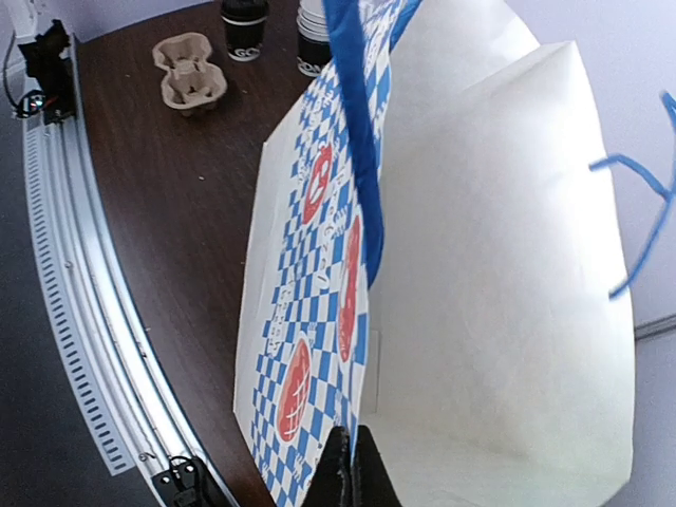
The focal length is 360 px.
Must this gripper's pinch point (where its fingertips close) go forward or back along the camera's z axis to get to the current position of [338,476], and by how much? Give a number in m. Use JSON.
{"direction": "back", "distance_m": 0.026}

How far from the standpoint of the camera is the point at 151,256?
0.43m

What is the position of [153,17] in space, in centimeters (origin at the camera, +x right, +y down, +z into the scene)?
(-43.9, -54.1, 62.8)

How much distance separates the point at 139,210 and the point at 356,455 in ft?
1.61

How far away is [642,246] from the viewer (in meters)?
0.49

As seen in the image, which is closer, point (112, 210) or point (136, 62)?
point (112, 210)

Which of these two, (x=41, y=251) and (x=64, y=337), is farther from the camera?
(x=41, y=251)

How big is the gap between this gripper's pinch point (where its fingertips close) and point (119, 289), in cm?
43.3

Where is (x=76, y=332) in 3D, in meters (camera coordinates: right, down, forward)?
(-0.348, 0.106, 0.371)

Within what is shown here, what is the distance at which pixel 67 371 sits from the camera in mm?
348

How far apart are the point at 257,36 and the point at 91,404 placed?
25.33 inches

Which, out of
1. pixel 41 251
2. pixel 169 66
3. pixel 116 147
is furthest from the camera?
pixel 169 66

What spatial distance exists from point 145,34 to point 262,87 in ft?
1.11

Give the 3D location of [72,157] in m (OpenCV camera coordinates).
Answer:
(-0.447, -0.154, 0.461)

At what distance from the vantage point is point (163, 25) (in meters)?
0.62

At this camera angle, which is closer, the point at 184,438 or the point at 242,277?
the point at 184,438

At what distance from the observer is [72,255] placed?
406 mm

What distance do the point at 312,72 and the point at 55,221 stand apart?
0.51m

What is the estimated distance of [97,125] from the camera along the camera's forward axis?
19.42 inches

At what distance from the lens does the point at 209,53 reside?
0.54m

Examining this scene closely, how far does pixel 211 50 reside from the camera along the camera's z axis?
23.90 inches

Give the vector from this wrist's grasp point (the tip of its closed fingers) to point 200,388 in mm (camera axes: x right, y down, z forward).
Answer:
(-174, 110, 294)

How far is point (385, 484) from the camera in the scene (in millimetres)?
63

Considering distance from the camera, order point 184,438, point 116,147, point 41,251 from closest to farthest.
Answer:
1. point 184,438
2. point 41,251
3. point 116,147

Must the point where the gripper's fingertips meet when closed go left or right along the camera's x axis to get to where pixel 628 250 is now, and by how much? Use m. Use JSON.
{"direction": "right", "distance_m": 0.533}

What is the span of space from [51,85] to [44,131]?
0.303 feet

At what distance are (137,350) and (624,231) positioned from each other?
803mm
